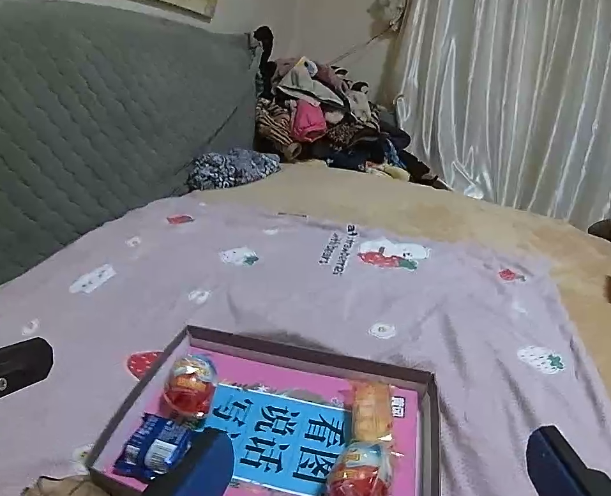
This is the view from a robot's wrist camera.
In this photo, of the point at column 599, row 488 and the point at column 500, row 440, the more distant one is the point at column 500, row 440.
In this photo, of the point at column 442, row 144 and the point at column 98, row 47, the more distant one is the point at column 442, row 144.
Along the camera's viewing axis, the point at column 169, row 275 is six hundred twenty-two millimetres out.
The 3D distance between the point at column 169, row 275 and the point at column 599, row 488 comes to six hundred thirty-five millimetres.
